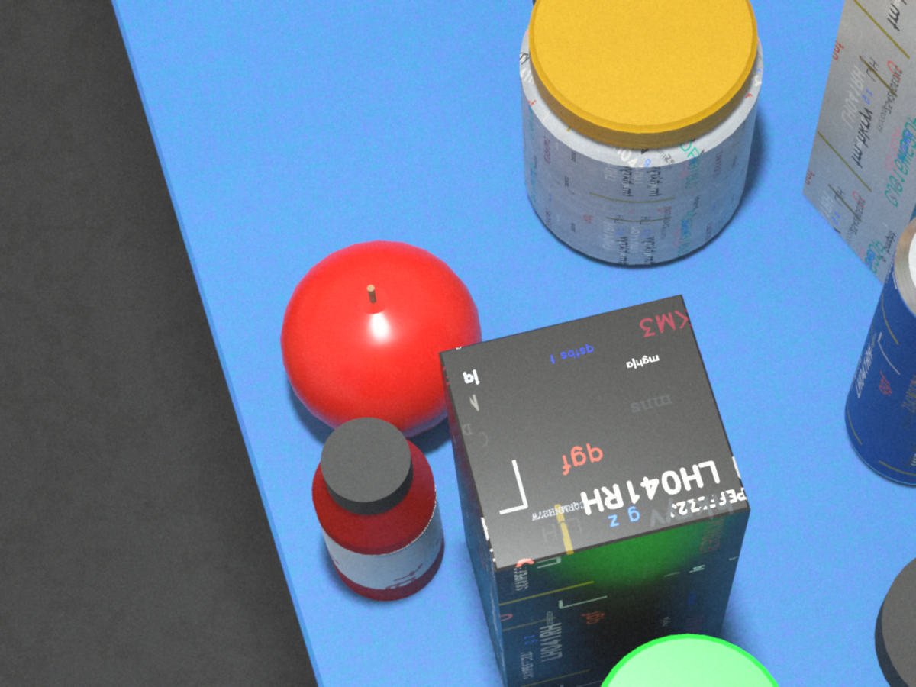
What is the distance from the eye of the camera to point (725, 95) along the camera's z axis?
2.295 feet

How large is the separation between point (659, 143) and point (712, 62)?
0.113 ft

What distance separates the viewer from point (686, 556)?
0.59m

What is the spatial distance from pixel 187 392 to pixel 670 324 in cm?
115.2

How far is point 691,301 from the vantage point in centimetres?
78.1

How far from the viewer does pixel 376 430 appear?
26.30 inches

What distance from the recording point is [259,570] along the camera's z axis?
163.2cm

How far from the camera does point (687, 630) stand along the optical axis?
66.4 centimetres

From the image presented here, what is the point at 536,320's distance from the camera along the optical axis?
781 millimetres

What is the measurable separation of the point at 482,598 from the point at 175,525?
38.02 inches

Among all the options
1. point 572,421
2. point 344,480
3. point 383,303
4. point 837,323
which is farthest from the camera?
point 837,323

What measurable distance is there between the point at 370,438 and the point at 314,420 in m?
0.10

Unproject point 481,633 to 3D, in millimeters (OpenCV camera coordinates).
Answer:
(8, 106, 730)

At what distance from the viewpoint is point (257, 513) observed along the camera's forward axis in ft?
5.42

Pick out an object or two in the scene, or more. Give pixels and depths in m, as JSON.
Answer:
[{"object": "jar", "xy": [638, 121], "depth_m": 0.697}, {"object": "box", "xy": [593, 490], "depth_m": 0.568}]

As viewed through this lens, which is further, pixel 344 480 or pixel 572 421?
pixel 344 480

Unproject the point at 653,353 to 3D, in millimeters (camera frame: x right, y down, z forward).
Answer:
(57, 3, 584)

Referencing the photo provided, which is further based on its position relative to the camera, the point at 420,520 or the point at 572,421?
the point at 420,520
